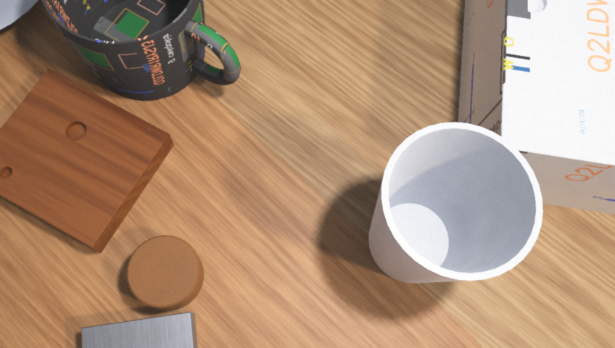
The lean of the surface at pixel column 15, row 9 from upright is 68 degrees.
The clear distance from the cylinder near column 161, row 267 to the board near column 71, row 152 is 23 millimeters.
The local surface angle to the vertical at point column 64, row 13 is 3 degrees.
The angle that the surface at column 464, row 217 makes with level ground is 83 degrees.
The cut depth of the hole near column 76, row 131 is 4 millimeters.
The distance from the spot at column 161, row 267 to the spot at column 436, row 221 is 169 millimeters.
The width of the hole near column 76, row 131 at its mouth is 13 millimeters.
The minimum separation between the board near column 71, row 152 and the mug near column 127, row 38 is 10 millimeters.
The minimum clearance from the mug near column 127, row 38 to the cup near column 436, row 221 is 108 millimeters.
